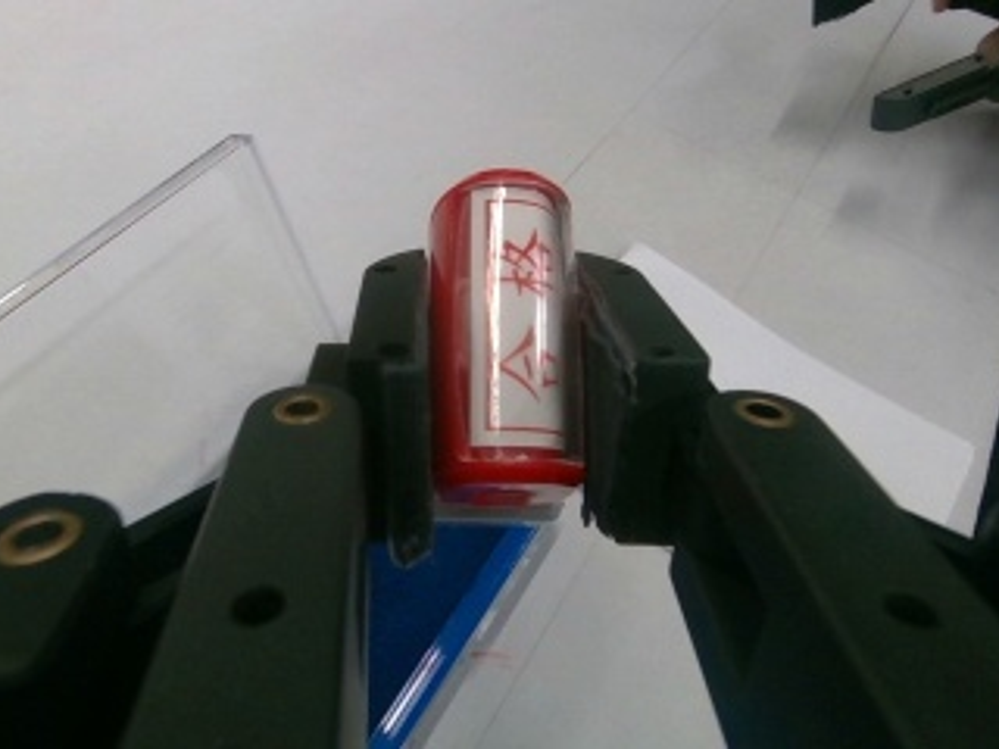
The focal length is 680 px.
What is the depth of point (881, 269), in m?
0.300
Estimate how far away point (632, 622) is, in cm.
20.6
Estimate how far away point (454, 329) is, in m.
0.100
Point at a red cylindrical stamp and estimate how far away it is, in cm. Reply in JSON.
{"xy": [507, 391], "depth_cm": 9.6}
